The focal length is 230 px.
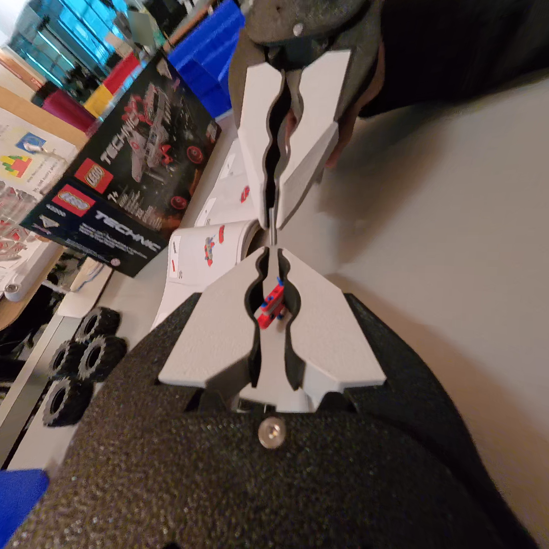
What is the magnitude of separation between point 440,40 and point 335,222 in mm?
148

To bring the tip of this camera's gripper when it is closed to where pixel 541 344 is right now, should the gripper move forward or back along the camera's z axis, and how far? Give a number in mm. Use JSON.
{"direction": "back", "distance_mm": 44}

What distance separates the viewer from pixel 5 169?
0.326 meters

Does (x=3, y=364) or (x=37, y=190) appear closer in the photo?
(x=37, y=190)

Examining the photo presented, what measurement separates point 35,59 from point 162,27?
3680mm

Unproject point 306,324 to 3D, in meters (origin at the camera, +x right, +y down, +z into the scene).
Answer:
(0.011, 0.018, 0.082)

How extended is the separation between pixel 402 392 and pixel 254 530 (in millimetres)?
45

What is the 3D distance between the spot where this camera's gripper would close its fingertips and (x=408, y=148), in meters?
0.157

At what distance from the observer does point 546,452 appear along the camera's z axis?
95 millimetres

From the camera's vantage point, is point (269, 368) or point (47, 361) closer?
point (269, 368)

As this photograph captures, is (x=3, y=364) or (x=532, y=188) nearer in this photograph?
(x=532, y=188)

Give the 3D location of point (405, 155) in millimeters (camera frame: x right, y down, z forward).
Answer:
(112, -102, 197)

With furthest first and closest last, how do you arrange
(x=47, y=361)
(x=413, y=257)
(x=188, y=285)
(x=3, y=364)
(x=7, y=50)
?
(x=7, y=50)
(x=3, y=364)
(x=47, y=361)
(x=188, y=285)
(x=413, y=257)

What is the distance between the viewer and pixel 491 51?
0.549 feet

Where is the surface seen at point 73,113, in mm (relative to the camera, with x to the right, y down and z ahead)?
(-399, -321, 458)

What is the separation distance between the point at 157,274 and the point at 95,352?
0.122 meters

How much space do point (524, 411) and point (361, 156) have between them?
8.47 inches

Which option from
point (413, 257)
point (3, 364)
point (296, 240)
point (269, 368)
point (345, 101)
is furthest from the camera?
point (3, 364)

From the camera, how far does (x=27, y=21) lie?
446.1 cm

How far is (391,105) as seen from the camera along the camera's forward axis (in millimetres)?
209

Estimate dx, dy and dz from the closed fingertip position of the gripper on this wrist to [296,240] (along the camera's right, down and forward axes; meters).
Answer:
(0.021, -0.018, 0.067)

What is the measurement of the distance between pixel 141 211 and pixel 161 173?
7.0 cm

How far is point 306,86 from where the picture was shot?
0.131 meters

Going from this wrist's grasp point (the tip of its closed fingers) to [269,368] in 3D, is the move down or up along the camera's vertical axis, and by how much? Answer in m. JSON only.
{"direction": "down", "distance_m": 0.086}

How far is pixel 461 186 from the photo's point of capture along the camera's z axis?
0.529 feet

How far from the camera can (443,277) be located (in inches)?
5.61

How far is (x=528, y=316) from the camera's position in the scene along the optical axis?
0.378ft
